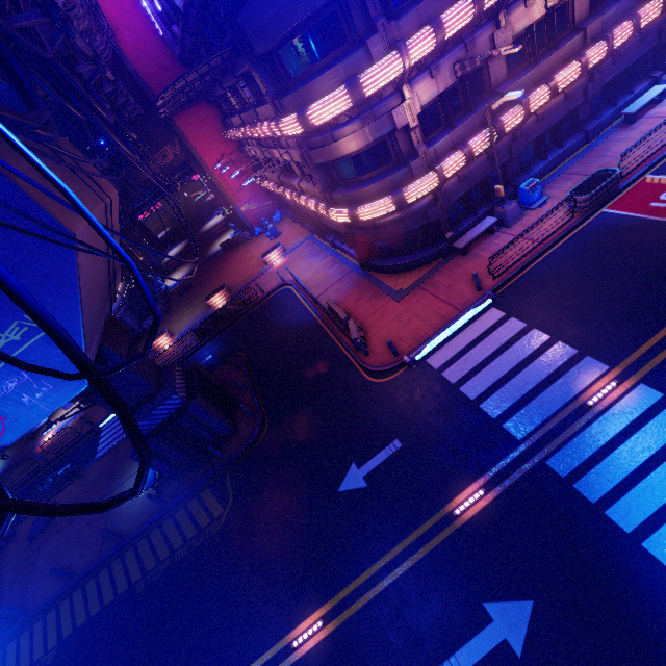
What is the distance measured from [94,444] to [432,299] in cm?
2524

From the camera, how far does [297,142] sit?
688 inches

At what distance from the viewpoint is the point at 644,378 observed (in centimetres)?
1005

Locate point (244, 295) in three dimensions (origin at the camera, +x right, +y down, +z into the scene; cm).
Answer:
(-695, -297, 2600)

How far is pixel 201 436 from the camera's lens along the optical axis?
54.5ft

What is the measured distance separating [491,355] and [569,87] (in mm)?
14579

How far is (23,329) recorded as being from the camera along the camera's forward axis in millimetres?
9430

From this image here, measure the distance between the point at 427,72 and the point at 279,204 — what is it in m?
25.2

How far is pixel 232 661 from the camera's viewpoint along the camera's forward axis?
1045cm

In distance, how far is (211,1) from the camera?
1566cm

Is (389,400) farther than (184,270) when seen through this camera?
No

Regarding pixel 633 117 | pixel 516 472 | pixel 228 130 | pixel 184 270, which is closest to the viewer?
pixel 516 472

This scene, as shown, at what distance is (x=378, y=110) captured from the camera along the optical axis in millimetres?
13688

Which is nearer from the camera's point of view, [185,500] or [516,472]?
[516,472]

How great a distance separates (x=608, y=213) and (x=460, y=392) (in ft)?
35.7

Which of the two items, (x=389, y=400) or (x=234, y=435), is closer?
(x=389, y=400)

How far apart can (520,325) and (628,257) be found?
4787 millimetres

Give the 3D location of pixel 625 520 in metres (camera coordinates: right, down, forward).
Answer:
(7.26, 4.65, 8.25)

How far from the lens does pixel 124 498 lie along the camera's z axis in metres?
2.22

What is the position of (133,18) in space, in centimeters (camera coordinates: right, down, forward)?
(-1549, -2447, 2589)

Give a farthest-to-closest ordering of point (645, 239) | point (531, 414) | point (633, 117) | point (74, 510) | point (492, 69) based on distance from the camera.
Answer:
1. point (633, 117)
2. point (492, 69)
3. point (645, 239)
4. point (531, 414)
5. point (74, 510)

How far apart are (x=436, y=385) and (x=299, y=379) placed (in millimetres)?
7374

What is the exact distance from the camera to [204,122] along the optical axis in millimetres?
30625
